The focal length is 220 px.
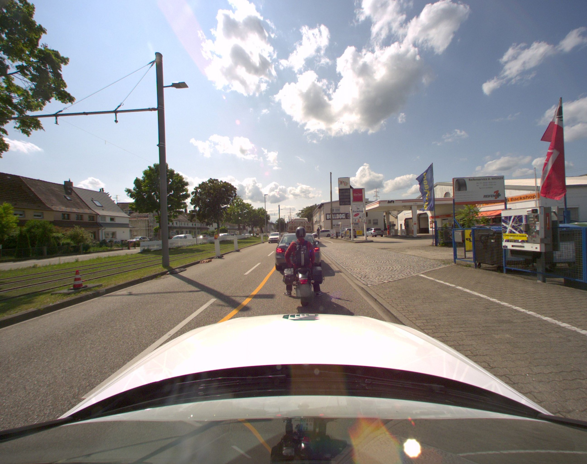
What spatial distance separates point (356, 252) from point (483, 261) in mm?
7277

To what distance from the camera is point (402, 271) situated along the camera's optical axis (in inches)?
290

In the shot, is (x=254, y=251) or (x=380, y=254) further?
(x=254, y=251)

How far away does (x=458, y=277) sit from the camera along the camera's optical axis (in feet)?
20.1

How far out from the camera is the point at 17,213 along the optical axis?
26295mm

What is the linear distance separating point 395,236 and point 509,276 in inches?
1131

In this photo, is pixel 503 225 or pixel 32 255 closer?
pixel 503 225

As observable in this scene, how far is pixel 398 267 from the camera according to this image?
8104 millimetres

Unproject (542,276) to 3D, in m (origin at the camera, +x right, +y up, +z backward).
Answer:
(6.07, -1.11, -5.45)

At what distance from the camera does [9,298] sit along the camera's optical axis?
6003 millimetres

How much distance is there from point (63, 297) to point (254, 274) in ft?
16.4

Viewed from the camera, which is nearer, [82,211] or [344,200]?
[344,200]

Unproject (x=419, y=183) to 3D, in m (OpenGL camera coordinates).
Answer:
(9.59, 3.66, -17.27)

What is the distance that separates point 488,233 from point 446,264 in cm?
176

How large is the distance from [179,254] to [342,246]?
1370 cm

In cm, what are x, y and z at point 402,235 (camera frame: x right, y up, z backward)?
(1496, -76, -3140)

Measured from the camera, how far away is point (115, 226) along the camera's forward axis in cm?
3940

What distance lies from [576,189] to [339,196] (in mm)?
21600

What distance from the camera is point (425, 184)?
16852mm

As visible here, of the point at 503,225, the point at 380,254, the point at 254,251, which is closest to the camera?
the point at 503,225

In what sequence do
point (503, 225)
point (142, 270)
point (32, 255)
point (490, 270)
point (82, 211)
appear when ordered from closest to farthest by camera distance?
point (503, 225) < point (490, 270) < point (142, 270) < point (32, 255) < point (82, 211)

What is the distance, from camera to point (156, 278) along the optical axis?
8.27 metres

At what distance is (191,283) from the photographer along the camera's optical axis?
23.0 feet
